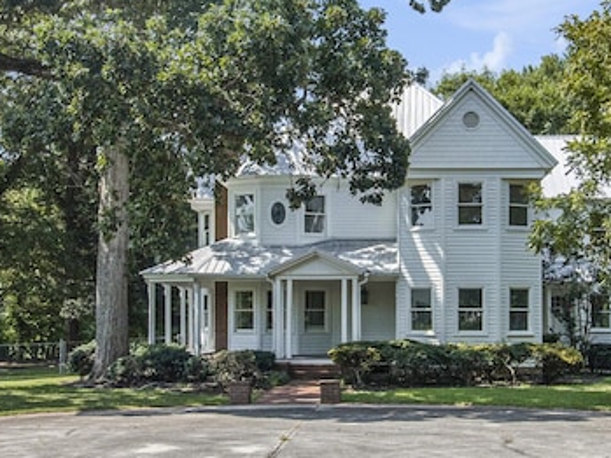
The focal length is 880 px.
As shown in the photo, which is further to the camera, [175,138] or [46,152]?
[46,152]

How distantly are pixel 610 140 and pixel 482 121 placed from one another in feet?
23.8

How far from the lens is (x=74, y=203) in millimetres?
40223

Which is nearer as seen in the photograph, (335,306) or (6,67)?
(6,67)

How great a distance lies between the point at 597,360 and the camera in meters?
27.5

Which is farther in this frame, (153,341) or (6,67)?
(153,341)

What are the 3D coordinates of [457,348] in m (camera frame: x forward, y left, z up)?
(23.89, -4.21, -3.32)

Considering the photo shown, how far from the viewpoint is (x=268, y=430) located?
48.9 feet

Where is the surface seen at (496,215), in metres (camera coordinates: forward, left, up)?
(27.78, -6.13, 0.42)

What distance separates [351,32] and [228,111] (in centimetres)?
396

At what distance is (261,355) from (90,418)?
9.46 meters

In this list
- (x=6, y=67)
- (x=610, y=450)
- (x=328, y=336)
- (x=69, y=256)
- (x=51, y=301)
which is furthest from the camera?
(x=51, y=301)

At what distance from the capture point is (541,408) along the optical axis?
1821cm

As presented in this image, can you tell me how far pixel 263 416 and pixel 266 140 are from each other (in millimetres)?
6361

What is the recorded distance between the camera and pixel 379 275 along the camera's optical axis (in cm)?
2798

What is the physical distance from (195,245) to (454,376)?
2363cm

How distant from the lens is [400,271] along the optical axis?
1109 inches

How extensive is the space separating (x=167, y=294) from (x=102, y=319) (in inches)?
254

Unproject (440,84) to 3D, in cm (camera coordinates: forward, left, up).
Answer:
(5502, -852, 911)

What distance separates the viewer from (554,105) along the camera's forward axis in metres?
47.3

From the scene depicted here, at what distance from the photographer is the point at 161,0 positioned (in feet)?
76.0

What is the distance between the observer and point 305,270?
27655mm

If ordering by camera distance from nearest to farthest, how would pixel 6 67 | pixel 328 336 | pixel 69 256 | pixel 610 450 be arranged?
1. pixel 610 450
2. pixel 6 67
3. pixel 328 336
4. pixel 69 256
